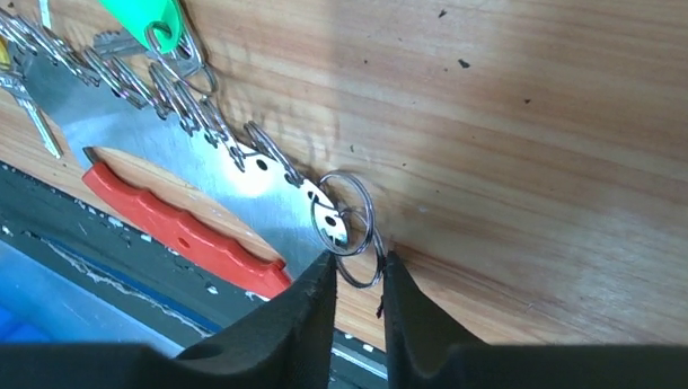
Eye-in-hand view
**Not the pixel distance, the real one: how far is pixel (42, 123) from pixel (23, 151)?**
Straight line: 5.6 centimeters.

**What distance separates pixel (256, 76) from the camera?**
That's 13.1 centimeters.

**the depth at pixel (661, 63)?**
It's roughly 7.5 centimeters from the lens.

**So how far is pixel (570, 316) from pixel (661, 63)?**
My estimate is 7.2 centimeters.

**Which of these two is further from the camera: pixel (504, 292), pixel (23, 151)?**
Pixel (23, 151) is further away.

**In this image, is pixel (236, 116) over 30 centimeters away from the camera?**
No.

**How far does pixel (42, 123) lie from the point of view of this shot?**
It's roughly 22.4 centimeters from the lens.

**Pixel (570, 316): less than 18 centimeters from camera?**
Yes.

